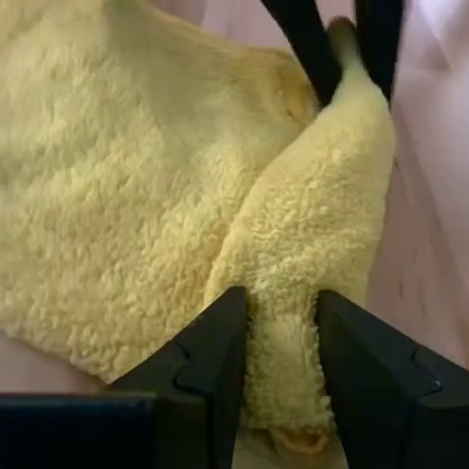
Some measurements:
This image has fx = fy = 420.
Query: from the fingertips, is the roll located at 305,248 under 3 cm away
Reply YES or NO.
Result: YES
